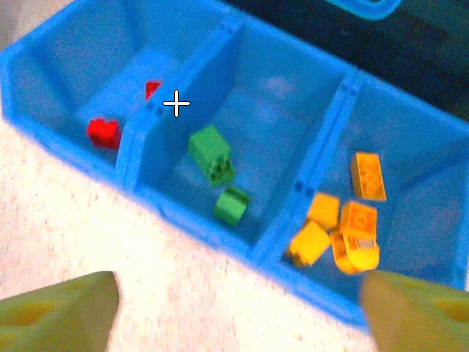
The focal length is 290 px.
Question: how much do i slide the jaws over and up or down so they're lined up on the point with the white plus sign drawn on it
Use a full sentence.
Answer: Pointing the fingers straight at the point with the white plus sign drawn on it calls for a shift of 5.8 centimeters to the left and 1.6 centimeters up.

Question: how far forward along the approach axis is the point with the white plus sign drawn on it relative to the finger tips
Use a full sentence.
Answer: Along the tool axis, the point with the white plus sign drawn on it sits beyond the tool tip by 20.8 centimeters.

